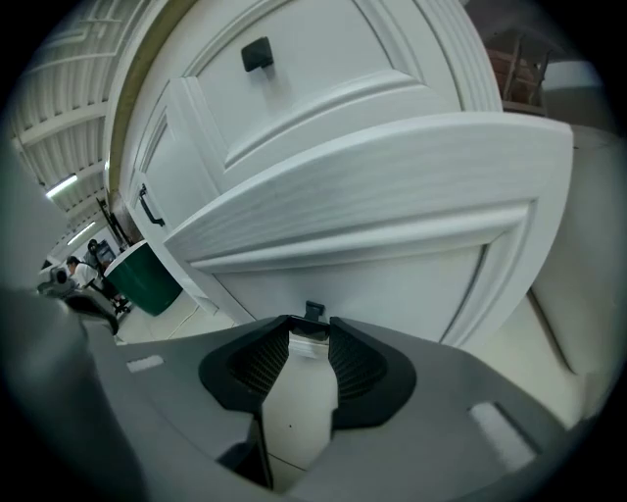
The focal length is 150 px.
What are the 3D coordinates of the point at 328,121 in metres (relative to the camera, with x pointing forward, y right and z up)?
(0.113, 0.015, 0.117)

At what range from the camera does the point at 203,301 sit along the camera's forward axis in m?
0.600

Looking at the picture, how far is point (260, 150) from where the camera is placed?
0.146 m

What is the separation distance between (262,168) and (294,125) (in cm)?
6.2

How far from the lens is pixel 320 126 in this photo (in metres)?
0.117

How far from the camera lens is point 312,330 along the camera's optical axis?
0.347ft

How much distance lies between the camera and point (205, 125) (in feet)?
0.450

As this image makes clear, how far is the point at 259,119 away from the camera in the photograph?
126mm

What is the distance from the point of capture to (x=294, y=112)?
115 millimetres

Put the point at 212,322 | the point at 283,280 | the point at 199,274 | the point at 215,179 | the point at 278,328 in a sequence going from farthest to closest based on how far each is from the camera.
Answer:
the point at 212,322, the point at 215,179, the point at 199,274, the point at 283,280, the point at 278,328

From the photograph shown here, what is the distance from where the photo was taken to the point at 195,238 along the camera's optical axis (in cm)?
11.3

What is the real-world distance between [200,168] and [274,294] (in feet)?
0.728

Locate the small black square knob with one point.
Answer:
[314, 312]

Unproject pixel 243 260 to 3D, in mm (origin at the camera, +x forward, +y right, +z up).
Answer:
(108, -54, -11)

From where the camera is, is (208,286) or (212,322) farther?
(212,322)

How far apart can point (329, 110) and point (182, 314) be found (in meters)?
1.199

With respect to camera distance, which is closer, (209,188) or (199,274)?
(199,274)

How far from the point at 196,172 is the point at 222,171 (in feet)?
0.205
